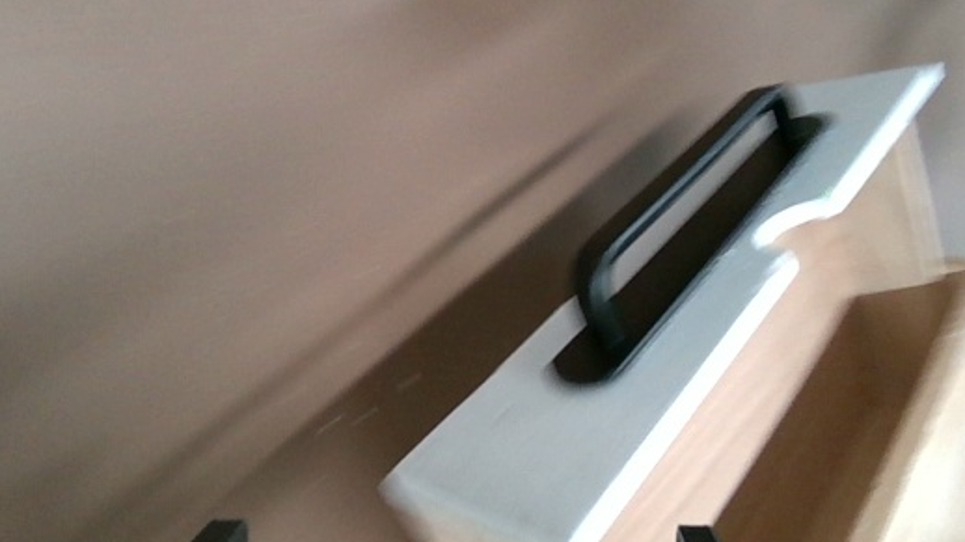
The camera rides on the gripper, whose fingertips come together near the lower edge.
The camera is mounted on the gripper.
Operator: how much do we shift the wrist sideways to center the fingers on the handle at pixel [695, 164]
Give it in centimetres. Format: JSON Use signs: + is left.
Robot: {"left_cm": -8.1}
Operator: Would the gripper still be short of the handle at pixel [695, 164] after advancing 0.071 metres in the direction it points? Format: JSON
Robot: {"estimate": true}
